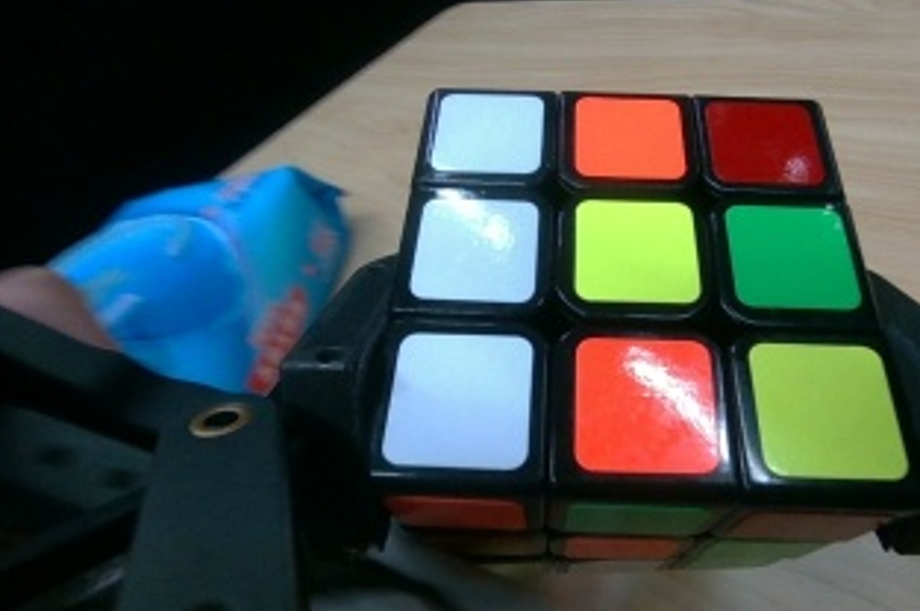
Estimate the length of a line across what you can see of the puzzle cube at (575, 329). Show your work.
Real size: about 5.9 cm
Opposite edges: (391, 326), (882, 336)
Size in the image = sqrt((882 - 391)^2 + (336 - 326)^2) = 491 px
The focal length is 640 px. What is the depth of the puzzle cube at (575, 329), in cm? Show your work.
Distance from the camera = focal length * real size / size in the image = 640 * 5.9 / 491 = 7.7 cm
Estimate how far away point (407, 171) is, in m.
0.420
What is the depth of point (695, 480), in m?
0.066
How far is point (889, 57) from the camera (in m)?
0.340
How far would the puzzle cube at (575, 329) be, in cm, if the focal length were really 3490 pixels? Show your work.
Distance from the camera = focal length * real size / size in the image = 3490 * 5.9 / 491 = 41.9 cm
